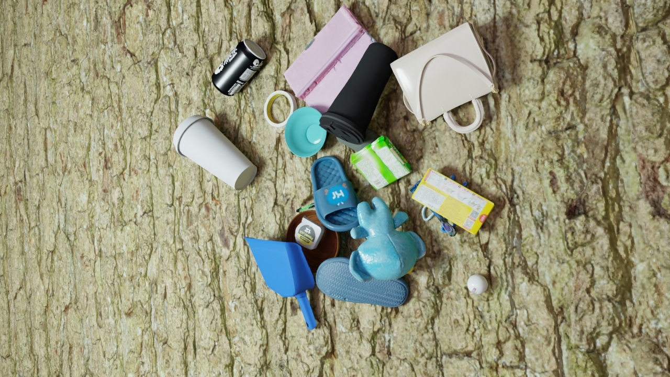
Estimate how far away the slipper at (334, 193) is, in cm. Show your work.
Edges: (329, 155), (340, 231)
True span across the line of sight ≈ 17.7 cm
Span in the image = sqrt((340 - 329)^2 + (231 - 155)^2) = 77 px
Focal length ≈ 480 px
Depth = focal length * true span / span in the image = 480 * 17.7 / 77 = 110.3 cm
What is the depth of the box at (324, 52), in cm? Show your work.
Edges: (360, 22), (297, 97)
True span across the line of sight ≈ 23.5 cm
Span in the image = sqrt((360 - 297)^2 + (97 - 22)^2) = 98 px
Depth = focal length * true span / span in the image = 480 * 23.5 / 98 = 115.1 cm
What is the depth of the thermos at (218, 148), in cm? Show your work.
Edges: (182, 121), (246, 186)
True span across the line of sight ≈ 24.7 cm
Span in the image = sqrt((246 - 182)^2 + (186 - 121)^2) = 91 px
Depth = focal length * true span / span in the image = 480 * 24.7 / 91 = 130.3 cm
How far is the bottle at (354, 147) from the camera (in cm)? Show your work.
Edges: (341, 143), (377, 134)
True span across the line of sight ≈ 8.4 cm
Span in the image = sqrt((377 - 341)^2 + (143 - 134)^2) = 37 px
Depth = focal length * true span / span in the image = 480 * 8.4 / 37 = 109.0 cm
